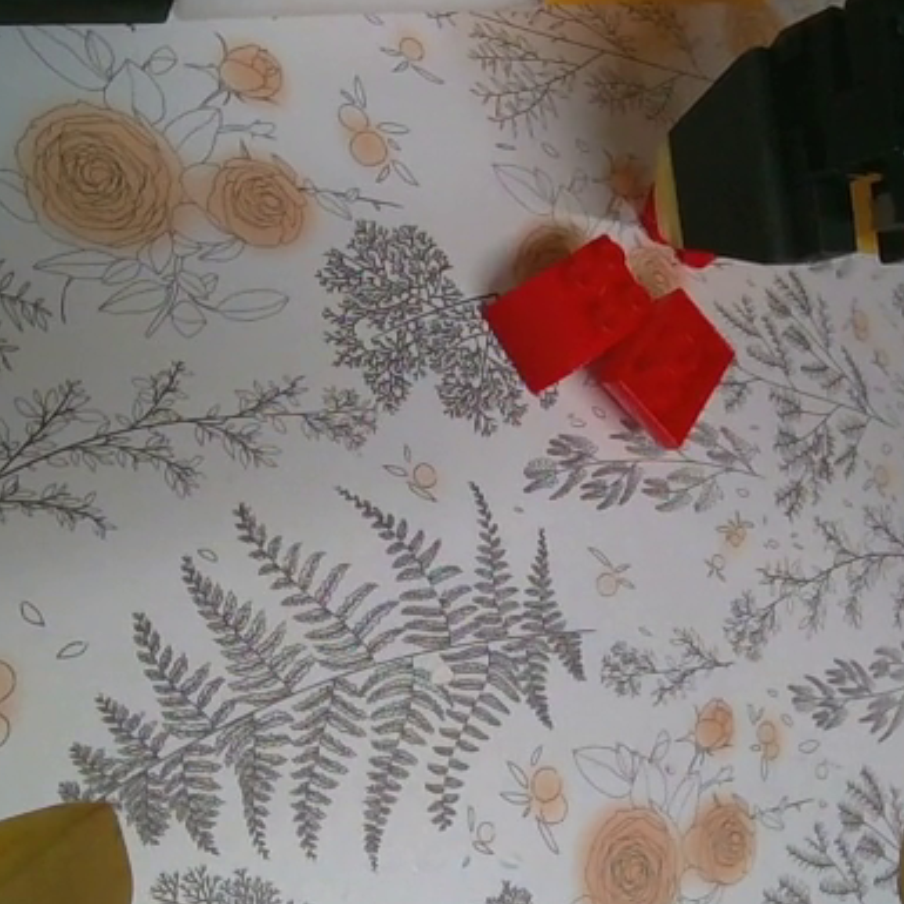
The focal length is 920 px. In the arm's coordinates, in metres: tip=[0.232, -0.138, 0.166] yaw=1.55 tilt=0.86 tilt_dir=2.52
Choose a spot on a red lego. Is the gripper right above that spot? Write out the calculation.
Red lego: at (663, 372)
Going straight down, the gripper lands at: (164, 773)
Gap right in the image ≈ 0.144 m
Gap up in the image ≈ 0.120 m
Image right, in the arm's axes = (cos(yaw), sin(yaw)) = (cos(1.55), sin(1.55)) = (0.021, 1.000)
Image up, in the arm's axes = (-sin(yaw), cos(yaw)) = (-1.000, 0.021)
Move = gap right × image right + gap up × image up = 0.144 × (0.021, 1.000) + 0.120 × (-1.000, 0.021) = (-0.117, 0.147) m
Goal = tip + move = (0.232, -0.138) + (-0.117, 0.147) = (0.115, 0.009) m
Distance to move = √((-0.117)² + 0.147²) = 0.188 m
Lined up (within 0.02 m)? 0.188 ≥ 0.02, so no
